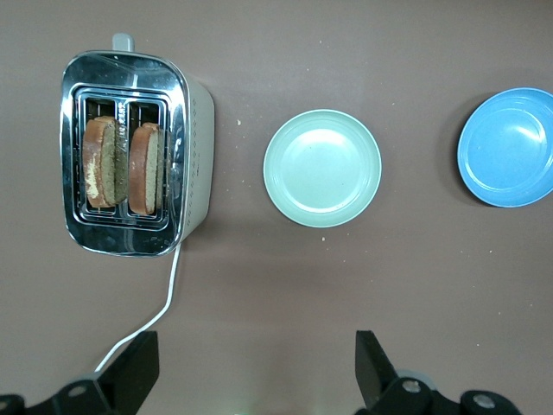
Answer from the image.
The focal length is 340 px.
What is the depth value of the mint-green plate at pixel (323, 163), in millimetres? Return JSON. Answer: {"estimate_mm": 577}
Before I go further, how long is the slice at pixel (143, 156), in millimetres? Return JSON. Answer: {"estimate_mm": 105}
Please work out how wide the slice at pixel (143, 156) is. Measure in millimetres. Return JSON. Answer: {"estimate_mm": 31}
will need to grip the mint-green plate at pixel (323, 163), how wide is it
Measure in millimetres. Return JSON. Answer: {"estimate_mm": 199}
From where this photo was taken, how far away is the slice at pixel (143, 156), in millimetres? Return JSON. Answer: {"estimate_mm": 365}
